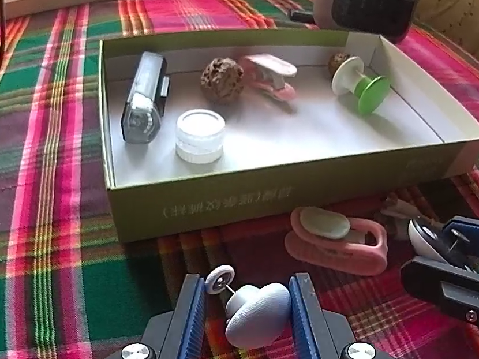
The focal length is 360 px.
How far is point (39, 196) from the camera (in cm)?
16.6
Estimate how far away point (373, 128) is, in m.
0.240
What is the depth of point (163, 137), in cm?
20.3
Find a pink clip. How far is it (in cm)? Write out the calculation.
Position in the image: (347, 253)
Endpoints: (332, 268), (343, 216)
Span in the image = √((343 - 332)² + (268 - 216)²) = 53 px
Physical span ≈ 2.4 cm
Depth = focal length × physical span / span in the image = 360 × 2.4 / 53 = 16.3 cm
